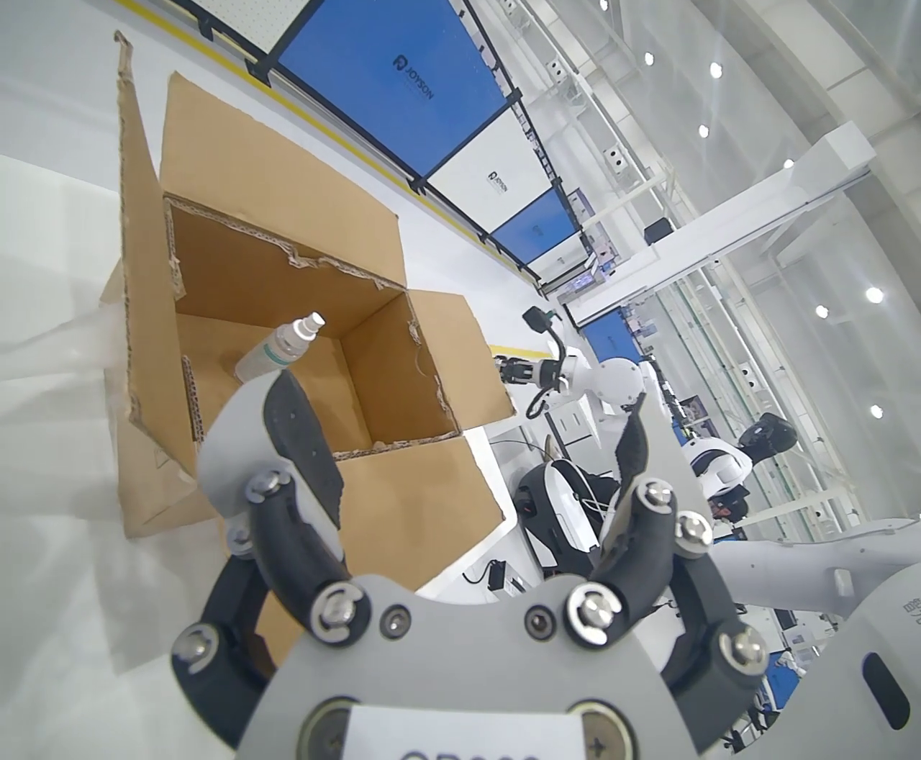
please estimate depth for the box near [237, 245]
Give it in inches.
Estimated at 12.5 in.
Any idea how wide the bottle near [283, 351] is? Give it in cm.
Around 3.9 cm, I'd say.
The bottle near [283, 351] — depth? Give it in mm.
Roughly 366 mm from the viewpoint.
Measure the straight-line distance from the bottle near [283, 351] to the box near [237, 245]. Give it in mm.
That's roughly 111 mm.
